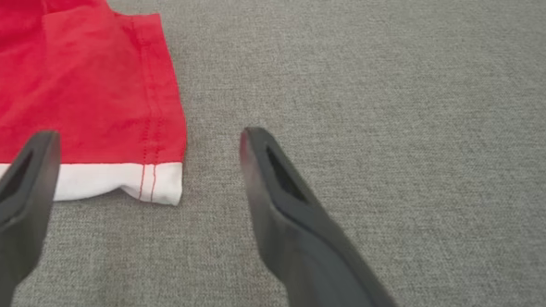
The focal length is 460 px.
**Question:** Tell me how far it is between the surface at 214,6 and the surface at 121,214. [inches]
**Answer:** roughly 7.0 in

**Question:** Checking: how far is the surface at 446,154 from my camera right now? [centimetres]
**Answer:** It's roughly 21.5 cm from the lens.

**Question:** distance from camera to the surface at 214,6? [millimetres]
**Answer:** 303 mm.

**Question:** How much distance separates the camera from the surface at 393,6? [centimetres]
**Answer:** I'd say 31.3 cm.

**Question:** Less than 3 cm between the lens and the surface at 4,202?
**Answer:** no

